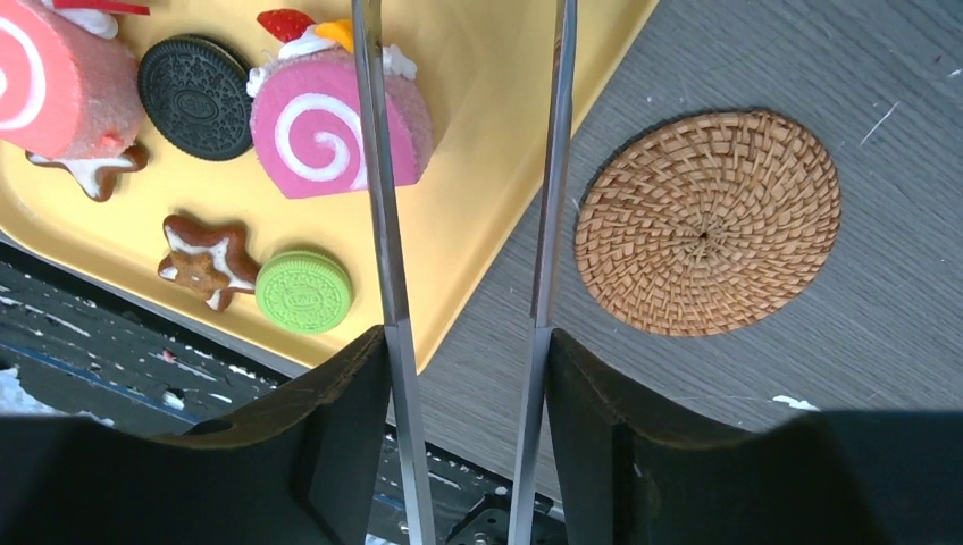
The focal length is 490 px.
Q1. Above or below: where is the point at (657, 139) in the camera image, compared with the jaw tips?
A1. above

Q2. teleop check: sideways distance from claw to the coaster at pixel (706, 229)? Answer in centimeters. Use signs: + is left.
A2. -10.1

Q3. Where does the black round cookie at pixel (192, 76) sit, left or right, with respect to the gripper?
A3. left

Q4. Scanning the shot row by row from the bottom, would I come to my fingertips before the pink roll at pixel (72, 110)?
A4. yes

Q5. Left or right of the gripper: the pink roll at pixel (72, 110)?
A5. left

